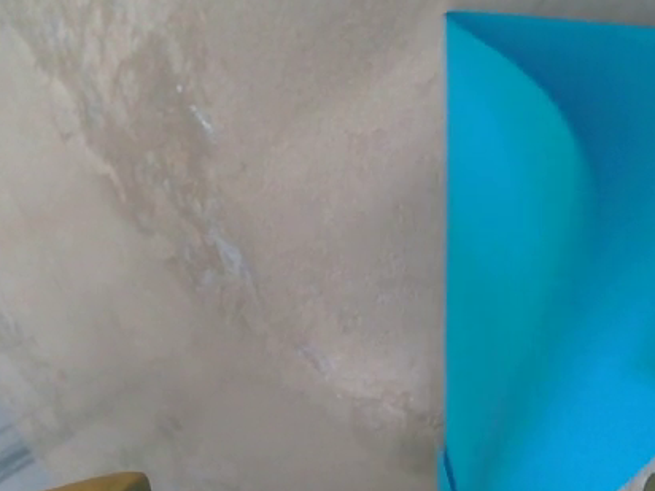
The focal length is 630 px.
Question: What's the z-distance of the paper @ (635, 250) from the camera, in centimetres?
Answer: 9.8

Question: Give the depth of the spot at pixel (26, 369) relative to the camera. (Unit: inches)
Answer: 19.0

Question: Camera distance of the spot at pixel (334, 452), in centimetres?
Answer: 21.2

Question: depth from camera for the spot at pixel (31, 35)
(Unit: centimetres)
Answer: 23.6

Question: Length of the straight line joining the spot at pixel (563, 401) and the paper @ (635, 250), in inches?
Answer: 1.4

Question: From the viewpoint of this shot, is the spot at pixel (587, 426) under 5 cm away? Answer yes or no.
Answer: no

